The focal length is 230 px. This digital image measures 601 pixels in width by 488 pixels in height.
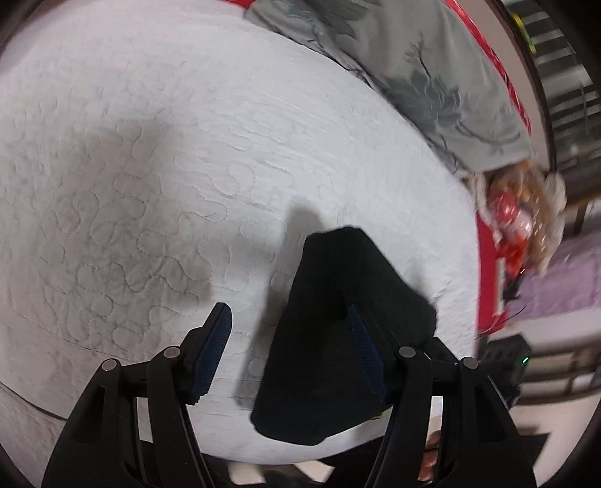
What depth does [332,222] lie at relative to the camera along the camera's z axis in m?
0.19

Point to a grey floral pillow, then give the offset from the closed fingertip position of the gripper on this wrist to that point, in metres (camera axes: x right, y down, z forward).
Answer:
[432,75], offset (0.240, -0.325, 0.124)

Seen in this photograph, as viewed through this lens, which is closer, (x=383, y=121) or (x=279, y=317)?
(x=279, y=317)

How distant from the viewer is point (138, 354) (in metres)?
0.10

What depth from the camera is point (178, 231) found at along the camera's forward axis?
0.13 m

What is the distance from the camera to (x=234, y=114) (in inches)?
6.40

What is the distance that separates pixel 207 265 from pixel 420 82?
43.1cm

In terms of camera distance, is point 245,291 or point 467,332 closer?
point 245,291

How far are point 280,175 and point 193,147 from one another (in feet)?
0.23

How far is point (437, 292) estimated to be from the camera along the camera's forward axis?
0.29 meters

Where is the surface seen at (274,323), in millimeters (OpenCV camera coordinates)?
(-12, 52, 152)

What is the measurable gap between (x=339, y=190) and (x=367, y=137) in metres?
0.12

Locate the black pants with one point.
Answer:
[338,330]

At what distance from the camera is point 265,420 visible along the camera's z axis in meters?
0.11

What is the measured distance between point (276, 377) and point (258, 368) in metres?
0.02

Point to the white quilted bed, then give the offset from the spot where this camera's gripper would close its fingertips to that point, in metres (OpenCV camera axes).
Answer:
(188, 169), offset (-0.067, -0.086, 0.005)

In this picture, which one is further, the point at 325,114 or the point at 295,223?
the point at 325,114

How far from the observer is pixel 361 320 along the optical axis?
0.10 meters

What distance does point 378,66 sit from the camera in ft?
0.94

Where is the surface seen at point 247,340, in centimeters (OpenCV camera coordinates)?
(-2.9, 6.1, 14.0)
